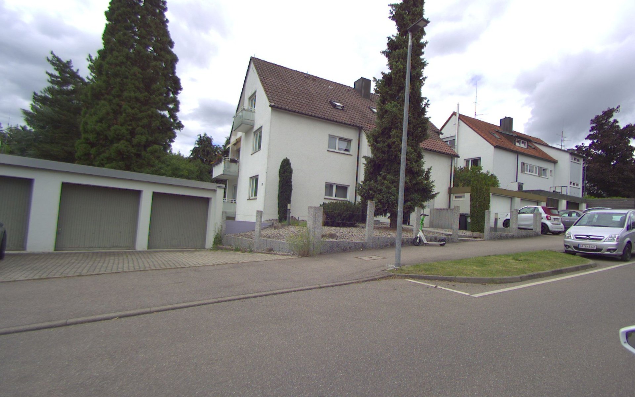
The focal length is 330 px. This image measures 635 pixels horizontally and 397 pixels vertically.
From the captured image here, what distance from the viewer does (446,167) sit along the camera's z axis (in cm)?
2286

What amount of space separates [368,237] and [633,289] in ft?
21.6

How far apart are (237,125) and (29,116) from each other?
99.8 feet

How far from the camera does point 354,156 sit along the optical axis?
66.3 feet

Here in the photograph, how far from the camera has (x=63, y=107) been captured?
1359 inches

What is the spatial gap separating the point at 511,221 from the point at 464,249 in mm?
7013

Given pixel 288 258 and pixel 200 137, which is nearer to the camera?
pixel 288 258

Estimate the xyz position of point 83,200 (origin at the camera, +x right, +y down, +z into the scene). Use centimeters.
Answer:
(-803, -2, 1105)

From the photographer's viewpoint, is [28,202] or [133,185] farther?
[133,185]

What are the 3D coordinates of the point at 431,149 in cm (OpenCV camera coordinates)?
(757, -333, 2210)

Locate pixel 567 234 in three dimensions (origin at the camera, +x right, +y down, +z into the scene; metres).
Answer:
(8.21, 1.08, 10.81)

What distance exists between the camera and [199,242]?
13803mm

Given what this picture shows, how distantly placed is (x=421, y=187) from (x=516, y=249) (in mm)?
4892

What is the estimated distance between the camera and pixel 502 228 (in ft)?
62.3

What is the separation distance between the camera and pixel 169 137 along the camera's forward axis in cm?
2914

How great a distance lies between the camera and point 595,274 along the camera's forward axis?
25.2ft

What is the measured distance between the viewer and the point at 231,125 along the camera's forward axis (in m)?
25.7

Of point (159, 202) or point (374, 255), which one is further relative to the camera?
point (159, 202)

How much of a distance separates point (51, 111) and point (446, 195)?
142 ft

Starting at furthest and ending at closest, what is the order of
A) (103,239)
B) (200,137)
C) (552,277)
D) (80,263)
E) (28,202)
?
1. (200,137)
2. (103,239)
3. (28,202)
4. (80,263)
5. (552,277)

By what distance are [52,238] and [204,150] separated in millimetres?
23505

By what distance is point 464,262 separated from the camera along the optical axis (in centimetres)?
825

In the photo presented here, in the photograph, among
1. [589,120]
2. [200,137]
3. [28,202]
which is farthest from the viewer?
[589,120]
